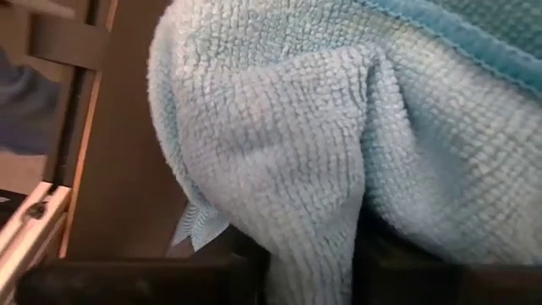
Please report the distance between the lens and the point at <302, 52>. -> 6.8 centimetres
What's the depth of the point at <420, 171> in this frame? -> 6.7 centimetres
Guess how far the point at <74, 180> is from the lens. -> 17.6 centimetres
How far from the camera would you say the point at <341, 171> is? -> 6.4 centimetres
